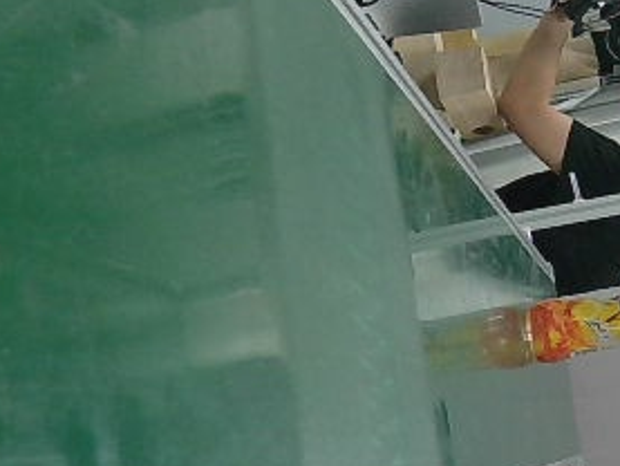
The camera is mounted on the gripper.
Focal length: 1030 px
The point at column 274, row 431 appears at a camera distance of 13.3 inches.
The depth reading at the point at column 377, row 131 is 22.4 inches.
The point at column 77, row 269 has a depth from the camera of 9.5 inches.
